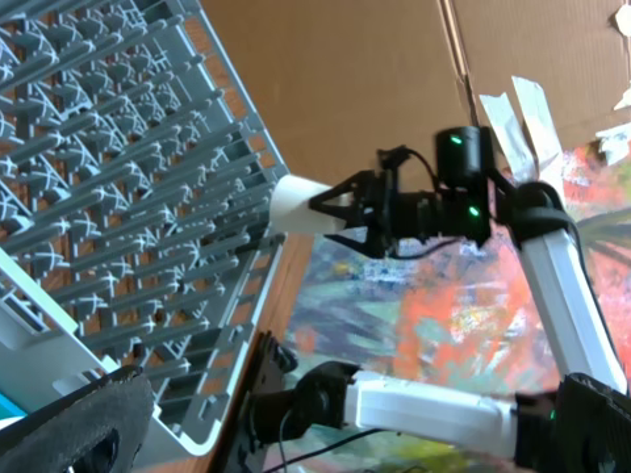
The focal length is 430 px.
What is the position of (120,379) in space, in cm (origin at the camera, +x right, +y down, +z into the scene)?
(-3.9, 2.9, 8.9)

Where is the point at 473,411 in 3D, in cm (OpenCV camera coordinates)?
(17.0, 18.9, 44.3)

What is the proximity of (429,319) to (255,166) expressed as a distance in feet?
2.238

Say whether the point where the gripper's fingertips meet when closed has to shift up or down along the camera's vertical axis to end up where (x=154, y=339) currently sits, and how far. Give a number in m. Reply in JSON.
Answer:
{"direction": "down", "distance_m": 0.074}

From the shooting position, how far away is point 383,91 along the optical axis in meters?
0.848

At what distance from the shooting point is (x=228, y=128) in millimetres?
668

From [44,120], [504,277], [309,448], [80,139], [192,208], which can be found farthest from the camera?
[504,277]

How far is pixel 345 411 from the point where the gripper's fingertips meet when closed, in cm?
42.8

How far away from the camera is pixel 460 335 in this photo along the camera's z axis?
3.760 ft

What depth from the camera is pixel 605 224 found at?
922mm

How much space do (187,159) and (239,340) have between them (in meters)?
0.272

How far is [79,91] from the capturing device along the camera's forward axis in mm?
462

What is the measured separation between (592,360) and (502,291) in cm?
67.7

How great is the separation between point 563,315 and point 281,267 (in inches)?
20.60

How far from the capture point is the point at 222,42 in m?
0.854

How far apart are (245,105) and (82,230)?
13.26 inches

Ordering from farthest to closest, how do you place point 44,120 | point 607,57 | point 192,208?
1. point 607,57
2. point 192,208
3. point 44,120

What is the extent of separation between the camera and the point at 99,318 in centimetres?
43.3

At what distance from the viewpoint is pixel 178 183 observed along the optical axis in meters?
0.551

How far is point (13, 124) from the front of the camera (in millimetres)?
412

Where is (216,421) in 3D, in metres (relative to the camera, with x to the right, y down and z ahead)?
(-0.090, 0.169, 0.398)

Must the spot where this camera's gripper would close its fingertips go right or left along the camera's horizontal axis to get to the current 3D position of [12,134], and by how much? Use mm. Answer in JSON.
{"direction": "left", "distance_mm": 271}

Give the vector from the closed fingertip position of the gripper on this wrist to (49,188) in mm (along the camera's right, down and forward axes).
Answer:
(-246, -77, 310)

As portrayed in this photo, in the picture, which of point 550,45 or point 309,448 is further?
point 550,45

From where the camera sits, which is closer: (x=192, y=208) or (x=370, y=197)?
(x=370, y=197)

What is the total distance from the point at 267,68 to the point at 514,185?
1.949ft

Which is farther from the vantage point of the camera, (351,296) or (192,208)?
(351,296)
